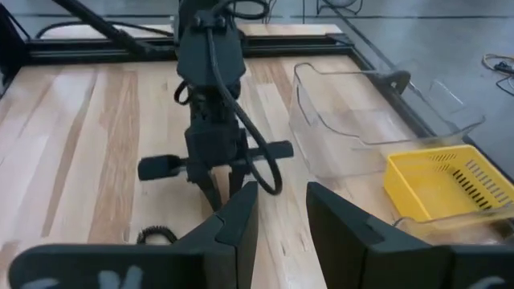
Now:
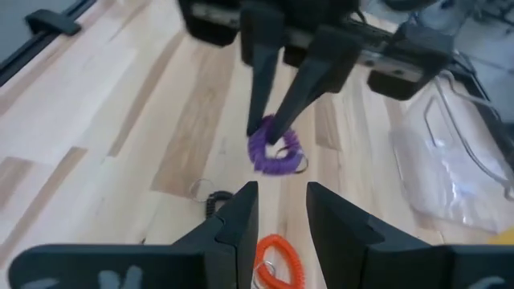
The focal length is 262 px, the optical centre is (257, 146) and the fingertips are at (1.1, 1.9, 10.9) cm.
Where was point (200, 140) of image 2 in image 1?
[122, 191]
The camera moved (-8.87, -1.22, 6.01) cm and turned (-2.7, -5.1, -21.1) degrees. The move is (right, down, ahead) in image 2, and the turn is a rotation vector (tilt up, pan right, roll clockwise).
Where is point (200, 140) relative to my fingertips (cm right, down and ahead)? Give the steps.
Match in image 1: (122, 191)
Lens distortion: small
Corrected for the turn = (122, 191) rotated by (2.7, 5.1, 21.1) degrees = (146, 132)
Shift in x = 146 − 200 = -54 px
Pixels from centre = 146 − 257 = -111 px
Depth = (focal length × move right − pixels from centre × move ahead) ÷ shift = (262 × (-8.87) − (-111) × 6.01) ÷ (-54) = (-2323.94 − (-667.11)) ÷ (-54) = -1656.83 ÷ (-54) = 30.7 cm
Right of the camera = (x − centre x) × depth ÷ focal length = (200 − 257) × 30.7 ÷ 262 = -6.7 cm
Down from the camera = (y − centre y) × depth ÷ focal length = (140 − 146) × 30.7 ÷ 262 = -0.7 cm
From the fingertips = (right, down, depth) − fingertips = (-6.7, -0.7, 30.7) − (1.1, 1.9, 10.9) = (-7.8, -2.6, 19.8) cm
Between the fingers? no
